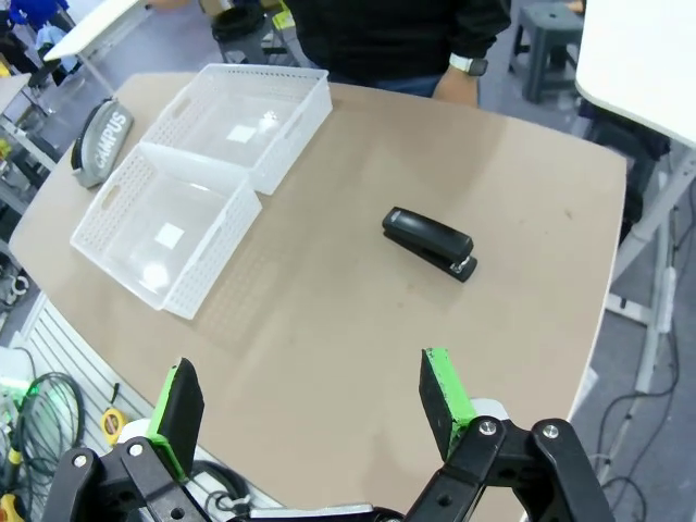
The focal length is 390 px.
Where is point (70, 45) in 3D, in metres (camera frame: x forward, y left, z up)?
(1.451, 1.460, 1.180)

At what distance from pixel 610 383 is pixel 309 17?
136.3 cm

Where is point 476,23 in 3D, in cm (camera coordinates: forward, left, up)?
(50.0, -19.6, 37.6)

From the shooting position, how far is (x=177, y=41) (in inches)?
109.11

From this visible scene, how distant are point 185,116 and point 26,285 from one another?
2312 millimetres

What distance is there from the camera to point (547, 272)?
1.393 ft

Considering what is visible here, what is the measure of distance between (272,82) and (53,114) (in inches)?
144.42

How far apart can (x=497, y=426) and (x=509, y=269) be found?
375mm

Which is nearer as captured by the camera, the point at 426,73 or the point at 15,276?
the point at 426,73

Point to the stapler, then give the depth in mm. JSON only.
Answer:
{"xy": [430, 245], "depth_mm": 428}

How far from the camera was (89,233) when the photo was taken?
56.8 centimetres

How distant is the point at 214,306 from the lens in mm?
508

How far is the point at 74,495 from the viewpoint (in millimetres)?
67

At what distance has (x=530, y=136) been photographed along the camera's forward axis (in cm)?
51.0

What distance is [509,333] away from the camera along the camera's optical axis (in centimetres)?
40.7

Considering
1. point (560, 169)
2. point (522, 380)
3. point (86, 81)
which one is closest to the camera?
point (522, 380)

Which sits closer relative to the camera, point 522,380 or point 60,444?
point 522,380

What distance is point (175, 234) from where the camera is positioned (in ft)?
1.893
